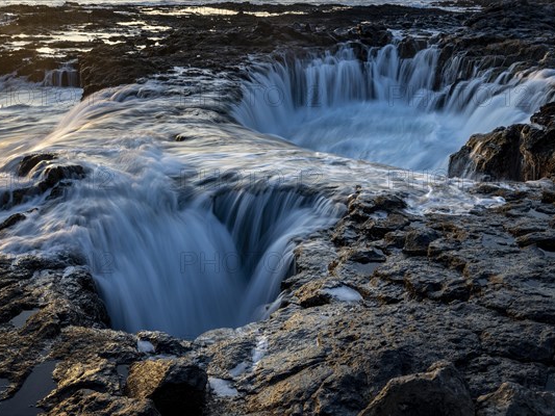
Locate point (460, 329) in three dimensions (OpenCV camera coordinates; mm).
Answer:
(1352, 895, 4795)

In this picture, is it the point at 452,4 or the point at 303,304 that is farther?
the point at 452,4

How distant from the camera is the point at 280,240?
7437 millimetres

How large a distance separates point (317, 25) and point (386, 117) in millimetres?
10045

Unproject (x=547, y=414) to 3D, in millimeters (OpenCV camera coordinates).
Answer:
(1310, 1004, 3153)

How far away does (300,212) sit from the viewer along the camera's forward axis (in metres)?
8.05

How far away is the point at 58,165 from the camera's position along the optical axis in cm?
889

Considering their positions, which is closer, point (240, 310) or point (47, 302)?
point (47, 302)

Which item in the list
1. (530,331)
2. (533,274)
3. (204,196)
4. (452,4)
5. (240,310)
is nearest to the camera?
(530,331)

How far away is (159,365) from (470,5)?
3712cm

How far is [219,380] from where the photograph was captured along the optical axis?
14.9ft

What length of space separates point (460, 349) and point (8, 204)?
6.28 meters

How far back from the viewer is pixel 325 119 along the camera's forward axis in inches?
665

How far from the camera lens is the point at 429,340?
4.61 metres

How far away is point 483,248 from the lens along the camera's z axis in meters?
6.24

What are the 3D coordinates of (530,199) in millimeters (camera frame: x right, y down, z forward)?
(2968, -104, 7615)

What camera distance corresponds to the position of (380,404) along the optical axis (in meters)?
3.27

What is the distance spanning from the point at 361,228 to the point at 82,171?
13.7 ft

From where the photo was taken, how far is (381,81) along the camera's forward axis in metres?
18.7

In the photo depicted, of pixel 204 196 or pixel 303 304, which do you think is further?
pixel 204 196

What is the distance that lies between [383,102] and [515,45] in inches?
146

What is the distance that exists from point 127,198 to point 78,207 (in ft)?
2.27

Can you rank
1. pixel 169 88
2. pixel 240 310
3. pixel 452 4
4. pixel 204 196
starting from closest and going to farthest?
pixel 240 310 → pixel 204 196 → pixel 169 88 → pixel 452 4
